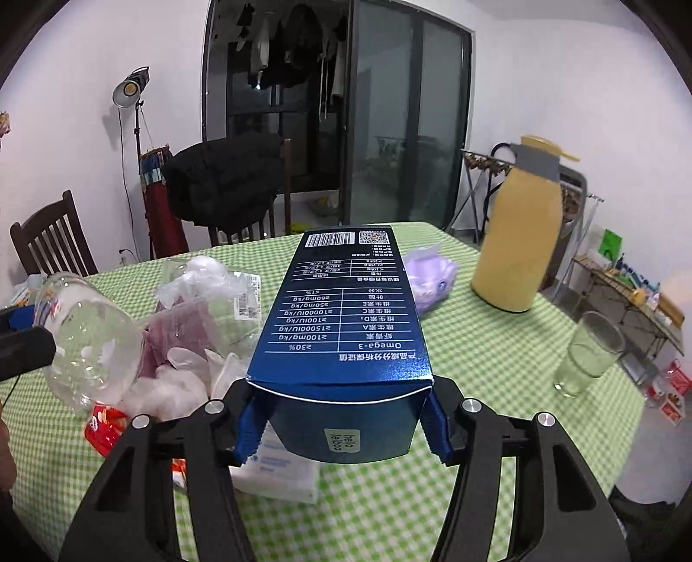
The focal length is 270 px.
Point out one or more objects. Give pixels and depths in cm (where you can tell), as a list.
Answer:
- purple tissue pack [430, 277]: 39.8 cm
- green checked tablecloth [530, 367]: 31.6 cm
- white box [277, 471]: 15.0 cm
- yellow thermos jug [523, 242]: 36.7 cm
- clear plastic jar [91, 342]
- blue carton [346, 329]: 9.9 cm

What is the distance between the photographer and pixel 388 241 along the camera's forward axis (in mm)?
154

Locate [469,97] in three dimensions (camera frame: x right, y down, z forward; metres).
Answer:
(1.225, -1.855, 1.904)

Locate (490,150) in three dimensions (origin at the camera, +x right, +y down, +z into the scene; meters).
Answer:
(1.584, -1.479, 2.284)

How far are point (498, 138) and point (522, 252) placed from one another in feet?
8.821

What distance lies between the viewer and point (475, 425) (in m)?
0.063

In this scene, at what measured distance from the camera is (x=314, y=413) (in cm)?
8.5

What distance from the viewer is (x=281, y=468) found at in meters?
0.153

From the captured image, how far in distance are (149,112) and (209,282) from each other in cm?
175.3

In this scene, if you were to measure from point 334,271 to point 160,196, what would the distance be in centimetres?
165.3

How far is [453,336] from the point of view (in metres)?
0.375

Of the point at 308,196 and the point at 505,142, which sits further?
the point at 308,196

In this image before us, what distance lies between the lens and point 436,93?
6.044 ft

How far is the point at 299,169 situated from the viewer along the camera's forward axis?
3.439 m

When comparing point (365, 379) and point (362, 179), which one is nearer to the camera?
point (365, 379)

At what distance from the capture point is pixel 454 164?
234.9cm

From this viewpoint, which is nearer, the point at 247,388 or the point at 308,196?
the point at 247,388

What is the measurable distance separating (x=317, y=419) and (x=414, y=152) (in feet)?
8.137
